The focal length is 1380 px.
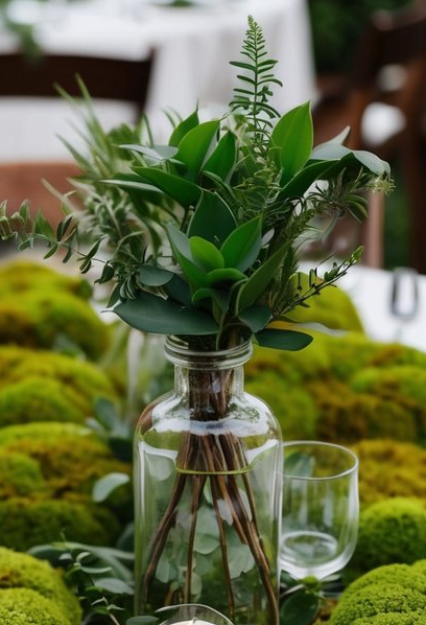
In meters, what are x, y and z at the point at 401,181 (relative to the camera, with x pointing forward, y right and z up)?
(5.19, 0.71, 0.49)

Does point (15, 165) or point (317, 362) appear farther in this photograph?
point (15, 165)

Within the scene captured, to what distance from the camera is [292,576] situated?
3.51ft

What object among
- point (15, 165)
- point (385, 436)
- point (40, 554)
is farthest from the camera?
point (15, 165)

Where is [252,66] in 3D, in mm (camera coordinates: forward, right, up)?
(900, 25, 160)

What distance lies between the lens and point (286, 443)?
112 centimetres

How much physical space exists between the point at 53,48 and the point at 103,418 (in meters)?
2.16

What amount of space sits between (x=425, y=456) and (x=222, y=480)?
334 millimetres

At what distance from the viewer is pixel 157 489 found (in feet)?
3.18

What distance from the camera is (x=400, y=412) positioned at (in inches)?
50.8

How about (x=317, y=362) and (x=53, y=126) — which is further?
(x=53, y=126)

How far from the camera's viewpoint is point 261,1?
3739 mm

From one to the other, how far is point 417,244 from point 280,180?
313 cm

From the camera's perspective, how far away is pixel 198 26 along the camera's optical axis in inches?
133

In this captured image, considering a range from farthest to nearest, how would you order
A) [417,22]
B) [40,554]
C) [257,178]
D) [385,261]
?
[385,261], [417,22], [40,554], [257,178]

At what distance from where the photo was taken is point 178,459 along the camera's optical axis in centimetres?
95

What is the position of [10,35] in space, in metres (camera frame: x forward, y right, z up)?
(3.22, -0.47, 0.65)

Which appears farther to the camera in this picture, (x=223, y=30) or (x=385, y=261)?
(x=385, y=261)

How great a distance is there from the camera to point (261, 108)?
0.94 metres

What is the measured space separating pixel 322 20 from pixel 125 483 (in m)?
5.14

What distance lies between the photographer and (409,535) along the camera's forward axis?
1.06 meters

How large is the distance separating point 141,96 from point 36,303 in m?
1.12

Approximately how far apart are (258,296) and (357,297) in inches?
33.9
